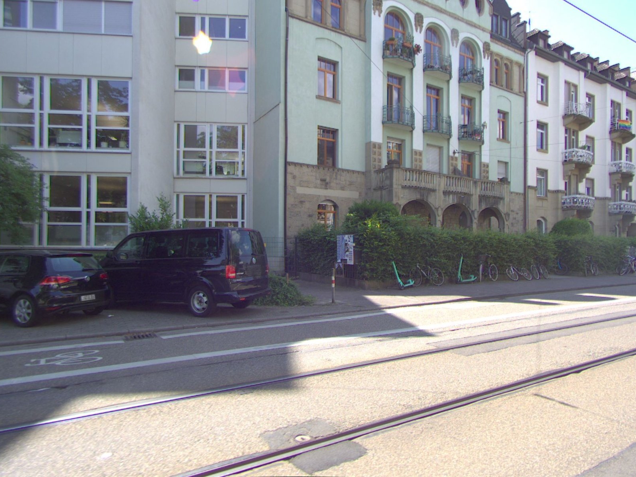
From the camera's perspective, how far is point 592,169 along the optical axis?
3589 cm

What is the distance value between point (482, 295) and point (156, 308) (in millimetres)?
9715

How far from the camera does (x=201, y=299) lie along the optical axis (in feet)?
27.8

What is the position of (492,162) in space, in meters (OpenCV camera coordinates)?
(12.11, -5.08, 27.82)

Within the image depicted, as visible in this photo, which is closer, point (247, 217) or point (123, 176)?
point (123, 176)

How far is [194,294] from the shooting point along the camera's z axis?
861cm

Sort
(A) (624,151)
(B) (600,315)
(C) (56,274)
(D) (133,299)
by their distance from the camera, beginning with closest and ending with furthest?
(C) (56,274), (B) (600,315), (D) (133,299), (A) (624,151)

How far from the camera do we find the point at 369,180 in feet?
69.1

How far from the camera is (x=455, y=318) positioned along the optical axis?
8298 mm

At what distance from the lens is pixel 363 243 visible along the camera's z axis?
541 inches

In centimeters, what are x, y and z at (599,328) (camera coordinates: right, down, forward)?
(509, 156, 732)

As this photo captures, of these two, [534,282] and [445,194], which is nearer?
[534,282]

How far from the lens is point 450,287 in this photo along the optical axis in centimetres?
1353

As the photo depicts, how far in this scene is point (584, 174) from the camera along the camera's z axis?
1389 inches

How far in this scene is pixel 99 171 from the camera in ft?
50.0

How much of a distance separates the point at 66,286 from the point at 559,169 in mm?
34805

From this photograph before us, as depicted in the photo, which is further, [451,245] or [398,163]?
[398,163]

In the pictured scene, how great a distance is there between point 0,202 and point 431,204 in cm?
1873

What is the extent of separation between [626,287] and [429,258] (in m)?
7.14

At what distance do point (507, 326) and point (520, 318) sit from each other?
100 centimetres

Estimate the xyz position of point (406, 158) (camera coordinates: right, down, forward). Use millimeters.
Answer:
(5040, -4390, 22758)

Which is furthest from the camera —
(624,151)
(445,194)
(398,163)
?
(624,151)

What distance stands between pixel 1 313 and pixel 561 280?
18979 mm
